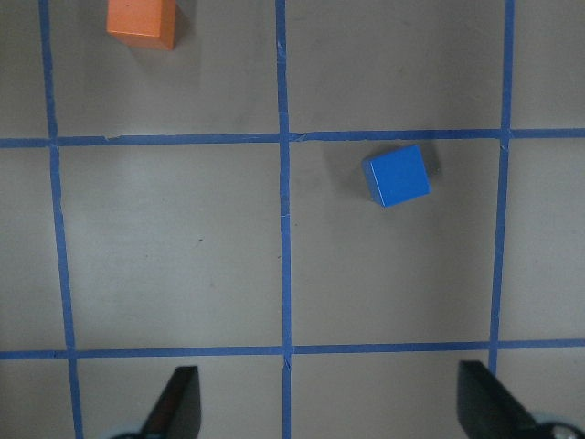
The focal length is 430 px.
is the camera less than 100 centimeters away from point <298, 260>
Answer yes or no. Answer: Yes
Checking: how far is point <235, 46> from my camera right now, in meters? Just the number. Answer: 0.442
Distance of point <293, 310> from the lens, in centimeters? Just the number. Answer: 48.2
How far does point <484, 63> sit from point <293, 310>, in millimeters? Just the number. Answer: 337
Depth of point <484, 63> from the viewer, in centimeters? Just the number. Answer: 44.8
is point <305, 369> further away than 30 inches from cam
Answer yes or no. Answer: No
